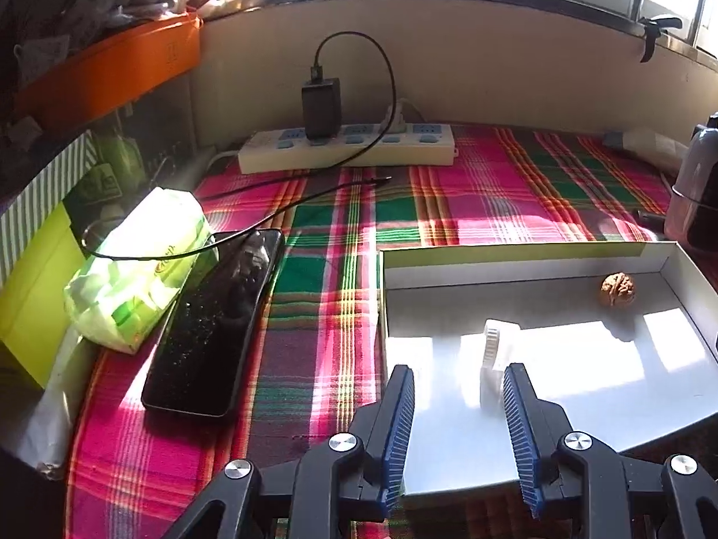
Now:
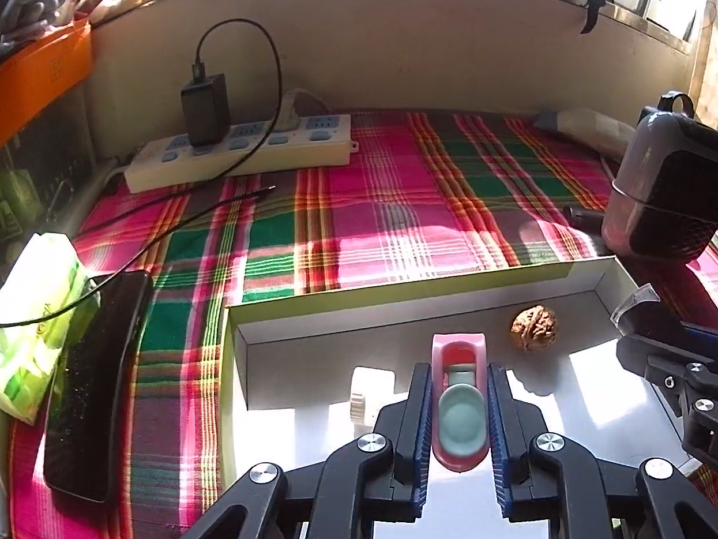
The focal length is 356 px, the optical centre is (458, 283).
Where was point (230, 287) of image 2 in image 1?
[364, 248]
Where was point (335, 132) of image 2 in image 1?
[441, 137]
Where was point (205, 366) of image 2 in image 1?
[345, 305]
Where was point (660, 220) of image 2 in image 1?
[711, 217]
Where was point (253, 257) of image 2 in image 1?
[381, 228]
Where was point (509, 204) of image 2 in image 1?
[588, 204]
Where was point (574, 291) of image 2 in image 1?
[645, 271]
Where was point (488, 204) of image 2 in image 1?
[572, 203]
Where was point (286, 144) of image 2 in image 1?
[398, 143]
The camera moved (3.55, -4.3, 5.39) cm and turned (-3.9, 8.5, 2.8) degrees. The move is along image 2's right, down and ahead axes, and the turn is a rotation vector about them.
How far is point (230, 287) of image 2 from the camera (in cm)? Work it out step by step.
In image 1: (364, 248)
Lens distortion: too large to triangulate
Estimated depth ≈ 20.0 cm
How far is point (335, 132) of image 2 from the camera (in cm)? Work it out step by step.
In image 1: (441, 137)
Lens distortion: too large to triangulate
Estimated depth ≈ 30.8 cm
